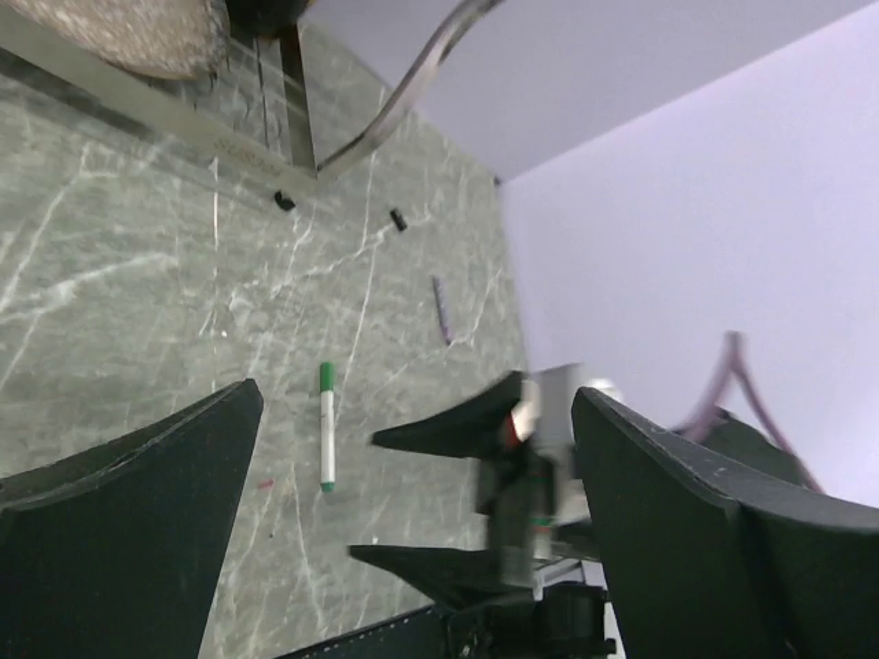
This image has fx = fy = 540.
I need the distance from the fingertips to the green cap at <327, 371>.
About 0.397 metres.
